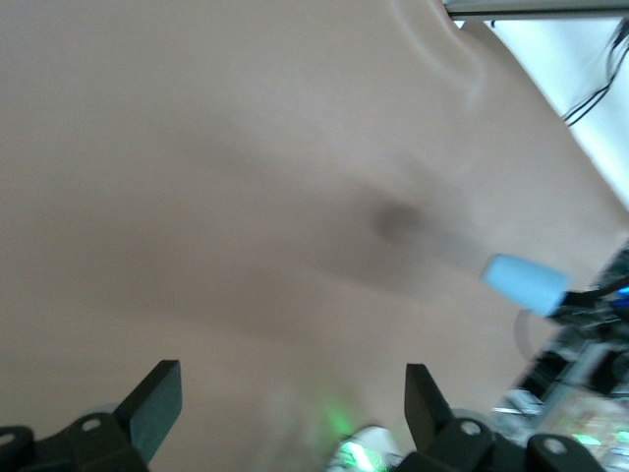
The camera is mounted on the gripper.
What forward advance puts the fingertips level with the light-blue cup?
Roughly 32.8 cm
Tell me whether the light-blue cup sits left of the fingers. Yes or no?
No
